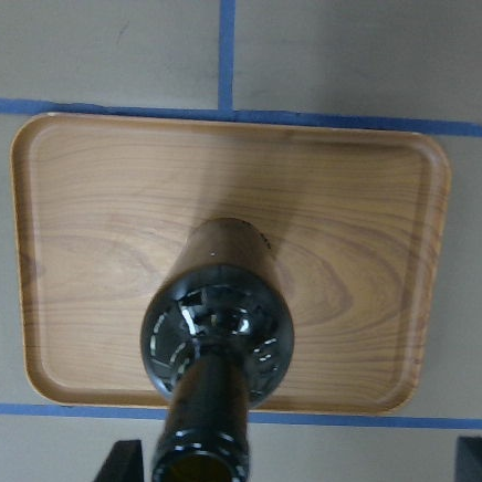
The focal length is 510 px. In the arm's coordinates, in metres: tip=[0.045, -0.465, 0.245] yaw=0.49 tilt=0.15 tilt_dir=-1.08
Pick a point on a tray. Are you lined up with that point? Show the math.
Tray: pixel (114, 190)
Where the gripper would land: (283, 354)
Error right in the image ≈ -0.118 m
Error up in the image ≈ 0.056 m
Image right, in the arm's axes = (cos(yaw), sin(yaw)) = (cos(0.49), sin(0.49)) = (0.882, 0.471)
Image up, in the arm's axes = (-sin(yaw), cos(yaw)) = (-0.471, 0.882)
Move = error right × image right + error up × image up = -0.118 × (0.882, 0.471) + 0.056 × (-0.471, 0.882) = (-0.130, -0.006) m
Goal = tip + move = (0.045, -0.465) + (-0.130, -0.006) = (-0.085, -0.471) m
Distance to move = √((-0.130)² + (-0.006)²) = 0.130 m
Lined up (within 0.02 m)? 0.130 ≥ 0.02, so no
